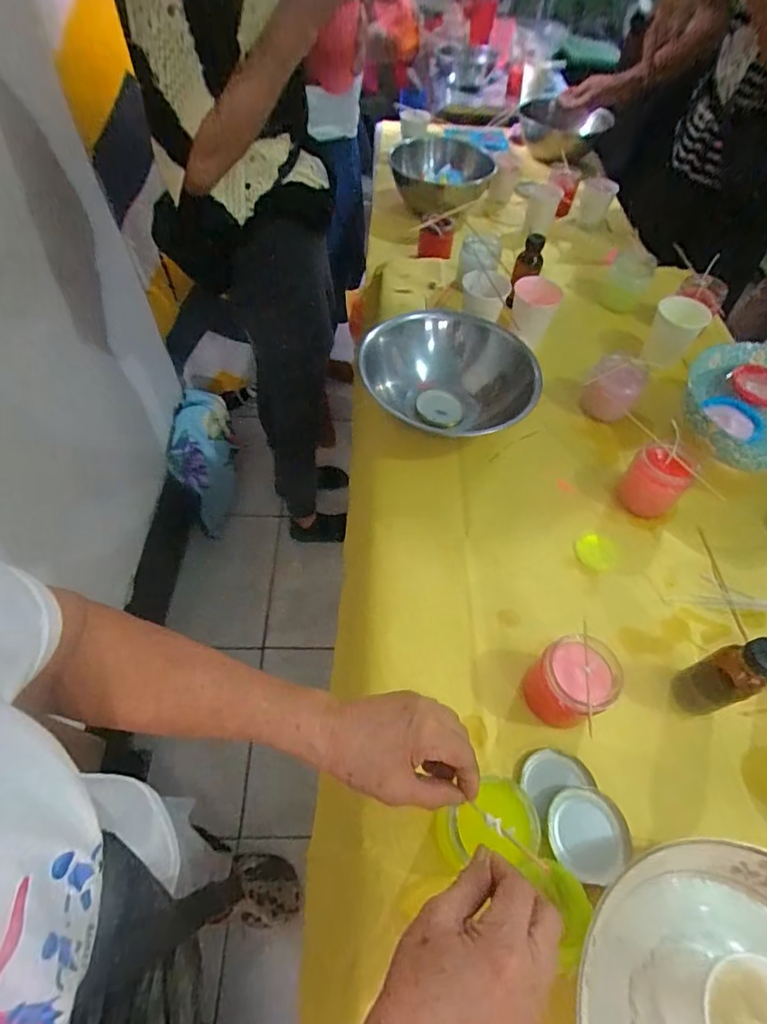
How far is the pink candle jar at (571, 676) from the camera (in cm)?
46.2
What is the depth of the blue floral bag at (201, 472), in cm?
126.3
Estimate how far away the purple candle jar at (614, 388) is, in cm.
64.6
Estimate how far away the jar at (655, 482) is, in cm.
57.7
